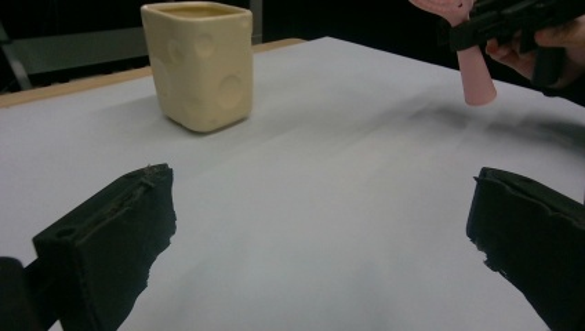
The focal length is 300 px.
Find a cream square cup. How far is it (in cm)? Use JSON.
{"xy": [197, 31], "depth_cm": 24.5}
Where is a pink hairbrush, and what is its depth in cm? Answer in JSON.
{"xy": [476, 93], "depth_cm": 31.3}
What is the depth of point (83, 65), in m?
1.487
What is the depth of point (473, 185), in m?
0.271
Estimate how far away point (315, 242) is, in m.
0.205
